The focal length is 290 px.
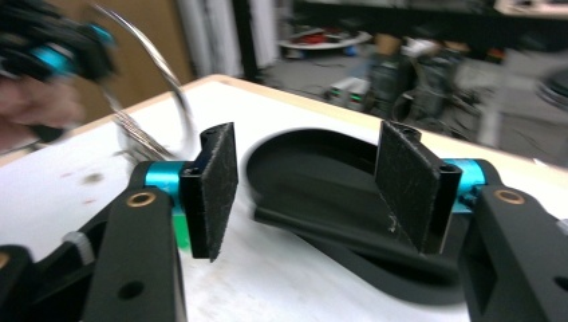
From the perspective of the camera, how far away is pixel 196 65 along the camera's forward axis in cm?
195.0

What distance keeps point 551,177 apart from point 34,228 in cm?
62.5

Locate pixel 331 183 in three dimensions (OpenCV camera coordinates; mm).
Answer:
(53, 24, 318)

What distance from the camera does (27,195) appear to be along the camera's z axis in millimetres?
402

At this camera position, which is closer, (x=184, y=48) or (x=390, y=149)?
(x=390, y=149)

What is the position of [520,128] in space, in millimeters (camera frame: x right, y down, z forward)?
(1243, -175, 1512)

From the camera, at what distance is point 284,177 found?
323mm

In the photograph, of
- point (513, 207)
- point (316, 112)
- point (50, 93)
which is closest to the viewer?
point (513, 207)

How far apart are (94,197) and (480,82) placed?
2.245m

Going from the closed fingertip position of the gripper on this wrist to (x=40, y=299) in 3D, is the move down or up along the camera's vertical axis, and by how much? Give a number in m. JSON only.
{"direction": "down", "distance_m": 0.019}

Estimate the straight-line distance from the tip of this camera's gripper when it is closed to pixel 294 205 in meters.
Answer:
0.156

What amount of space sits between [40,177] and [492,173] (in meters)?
0.552

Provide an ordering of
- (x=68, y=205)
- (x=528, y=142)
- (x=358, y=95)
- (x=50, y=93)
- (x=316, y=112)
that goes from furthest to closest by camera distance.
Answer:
(x=358, y=95) > (x=528, y=142) > (x=316, y=112) > (x=68, y=205) > (x=50, y=93)

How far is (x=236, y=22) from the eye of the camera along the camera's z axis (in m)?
1.337

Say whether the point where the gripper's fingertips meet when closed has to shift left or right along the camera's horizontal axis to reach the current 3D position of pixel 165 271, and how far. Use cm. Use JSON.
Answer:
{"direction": "left", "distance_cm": 3.0}

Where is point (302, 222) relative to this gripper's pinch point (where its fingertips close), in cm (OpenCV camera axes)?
(0.7, 4.3, 13.4)

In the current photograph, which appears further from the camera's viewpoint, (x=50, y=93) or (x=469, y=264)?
(x=50, y=93)

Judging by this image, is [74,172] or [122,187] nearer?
[122,187]

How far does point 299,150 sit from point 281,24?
2826mm

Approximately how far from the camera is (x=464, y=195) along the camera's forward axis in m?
0.080

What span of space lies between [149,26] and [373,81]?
4.239ft

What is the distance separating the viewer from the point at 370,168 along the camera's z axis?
0.374m

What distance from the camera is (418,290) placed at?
0.714 feet

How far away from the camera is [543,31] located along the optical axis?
195 millimetres

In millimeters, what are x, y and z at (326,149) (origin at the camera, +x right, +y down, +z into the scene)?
(61, -17, 416)

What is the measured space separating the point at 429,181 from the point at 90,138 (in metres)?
0.593

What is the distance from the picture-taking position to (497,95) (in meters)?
1.482
